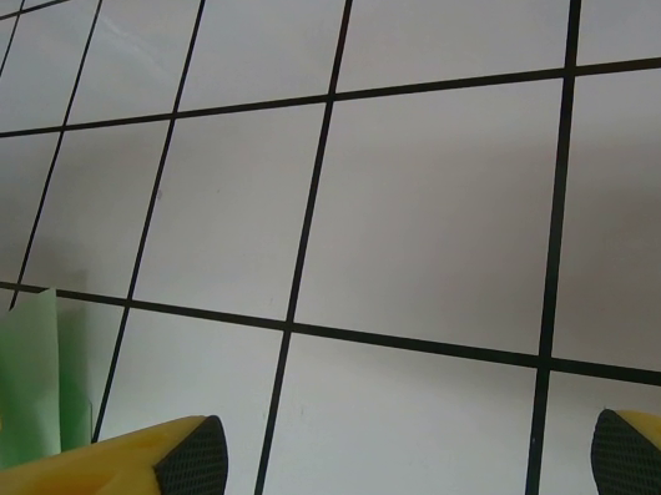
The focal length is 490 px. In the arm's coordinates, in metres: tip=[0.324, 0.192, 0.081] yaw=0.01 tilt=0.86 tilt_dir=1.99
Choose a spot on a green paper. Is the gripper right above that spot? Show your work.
Green paper: at (29, 327)
Spot straight below the gripper: (503, 428)
Error right in the picture: about -0.243 m
Error up in the picture: about 0.049 m
Picture right, in the arm's axes = (cos(yaw), sin(yaw)) = (cos(0.01), sin(0.01)) = (1.000, 0.010)
Picture up, in the arm's axes = (-sin(yaw), cos(yaw)) = (-0.010, 1.000)
Move = error right * picture right + error up * picture up = -0.243 * (1.000, 0.010) + 0.049 * (-0.010, 1.000) = (-0.243, 0.047) m
Goal = tip + move = (0.324, 0.192) + (-0.243, 0.047) = (0.081, 0.239) m
Length of the move = sqrt((-0.243)^2 + 0.047^2) = 0.248 m
Lined up (within 0.02 m)? 0.248 >= 0.02, so no
